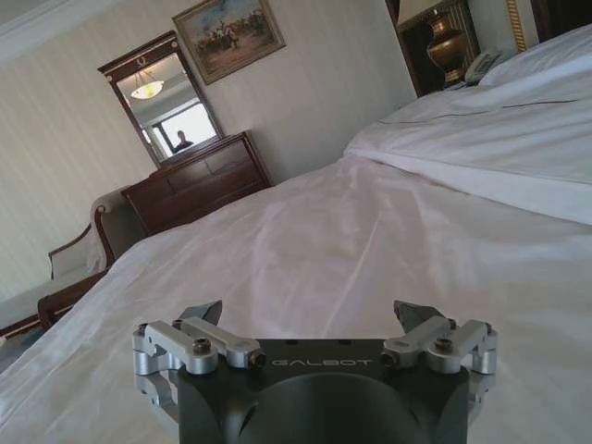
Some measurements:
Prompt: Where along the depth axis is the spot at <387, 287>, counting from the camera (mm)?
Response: Looks like 467 millimeters.

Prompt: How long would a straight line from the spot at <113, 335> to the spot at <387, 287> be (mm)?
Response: That's roughly 545 millimeters.

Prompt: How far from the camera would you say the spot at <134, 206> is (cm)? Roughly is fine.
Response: The depth is 307 centimeters.

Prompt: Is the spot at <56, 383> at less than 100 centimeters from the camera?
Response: Yes

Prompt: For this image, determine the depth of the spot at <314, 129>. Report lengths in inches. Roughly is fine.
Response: The spot at <314, 129> sits about 135 inches away.

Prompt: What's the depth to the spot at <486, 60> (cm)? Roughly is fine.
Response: Maybe 179 centimeters.

